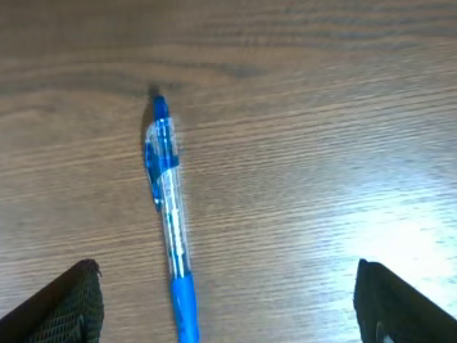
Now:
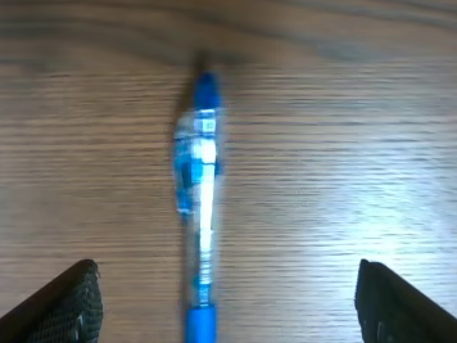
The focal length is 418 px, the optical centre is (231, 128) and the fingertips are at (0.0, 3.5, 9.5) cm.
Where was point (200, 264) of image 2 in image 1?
[174, 238]
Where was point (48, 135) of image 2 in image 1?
[57, 156]
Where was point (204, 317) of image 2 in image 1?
[185, 285]
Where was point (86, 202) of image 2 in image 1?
[87, 204]
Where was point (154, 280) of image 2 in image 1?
[145, 263]
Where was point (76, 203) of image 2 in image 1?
[79, 206]
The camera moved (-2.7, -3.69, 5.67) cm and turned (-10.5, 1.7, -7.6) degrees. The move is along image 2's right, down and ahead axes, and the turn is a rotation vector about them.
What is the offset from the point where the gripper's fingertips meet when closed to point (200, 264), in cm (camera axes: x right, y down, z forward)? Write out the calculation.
In image 1: (174, 238)
Lens distortion: small
Without the rotation = (174, 238) rotated by (10.5, -1.7, 7.6) degrees = (154, 151)
Shift in y = 151 - 264 = -113 px
Pixels from centre = 151 - 128 = 23 px
Depth = (focal length * move down - pixels from centre * move ahead) / shift = (418 * (-3.69) - 23 * 5.67) / (-113) = (-1542.42 - 130.41) / (-113) = -1672.83 / (-113) = 14.8 cm
Right of the camera = (x - centre x) * depth / focal length = (200 - 231) * 14.8 / 418 = -1.1 cm
Down from the camera = (y - centre y) * depth / focal length = (264 - 128) * 14.8 / 418 = 4.8 cm
From the fingertips = (right, down, depth) - fingertips = (-1.1, 4.8, 14.8) - (0.0, 3.5, 9.5) = (-1.1, 1.3, 5.3) cm
Between the fingers? no
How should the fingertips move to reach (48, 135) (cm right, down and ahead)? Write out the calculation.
In image 1: (57, 156)
Lens distortion: small
Without the rotation = (57, 156) rotated by (10.5, -1.7, 7.6) degrees = (43, 54)
Shift in y = 54 - 135 = -81 px
Pixels from centre = 54 - 128 = -74 px
Depth = (focal length * move down - pixels from centre * move ahead) / shift = (418 * (-3.69) - (-74) * 5.67) / (-81) = (-1542.42 - (-419.58)) / (-81) = -1122.84 / (-81) = 13.9 cm
Right of the camera = (x - centre x) * depth / focal length = (48 - 231) * 13.9 / 418 = -6.1 cm
Down from the camera = (y - centre y) * depth / focal length = (135 - 128) * 13.9 / 418 = 0.2 cm
From the fingertips = (right, down, depth) - fingertips = (-6.1, 0.2, 13.9) - (0.0, 3.5, 9.5) = (-6.1, -3.3, 4.4) cm
Between the fingers? no
